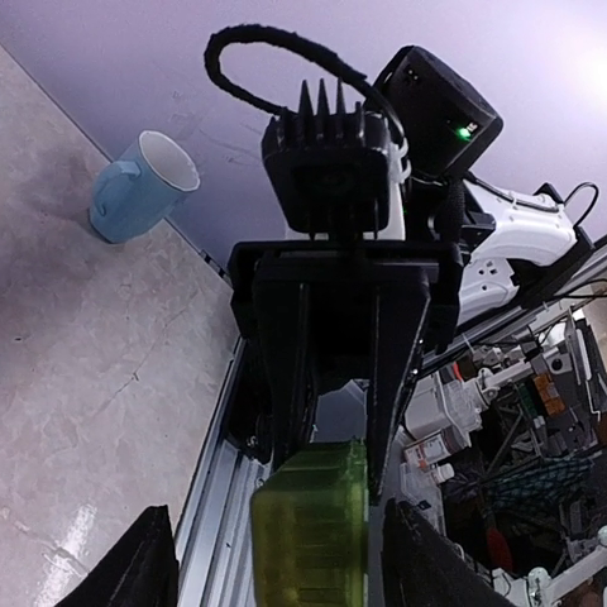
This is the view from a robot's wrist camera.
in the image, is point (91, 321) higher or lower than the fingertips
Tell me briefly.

Point (91, 321) is higher in the image.

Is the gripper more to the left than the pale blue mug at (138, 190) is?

No

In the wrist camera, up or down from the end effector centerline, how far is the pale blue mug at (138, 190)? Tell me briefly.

Looks like 6mm up.

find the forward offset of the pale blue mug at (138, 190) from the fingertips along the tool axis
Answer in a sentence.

I'd say 352mm.

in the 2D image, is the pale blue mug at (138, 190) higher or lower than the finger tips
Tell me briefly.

The pale blue mug at (138, 190) is higher in the 2D image.

